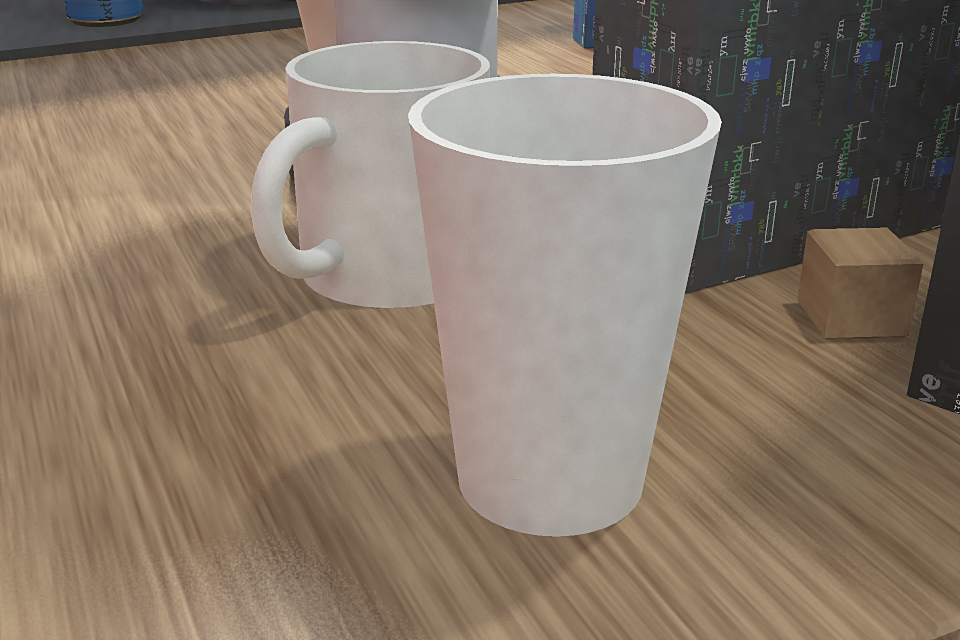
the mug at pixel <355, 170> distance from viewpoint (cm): 38.4
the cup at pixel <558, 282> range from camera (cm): 24.7
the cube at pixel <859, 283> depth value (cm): 37.5
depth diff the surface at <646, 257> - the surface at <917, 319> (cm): -15.1
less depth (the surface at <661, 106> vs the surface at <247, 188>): surface at <661, 106>
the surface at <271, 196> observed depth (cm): 36.2
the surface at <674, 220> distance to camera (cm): 24.9
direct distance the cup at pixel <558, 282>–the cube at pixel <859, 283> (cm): 16.9
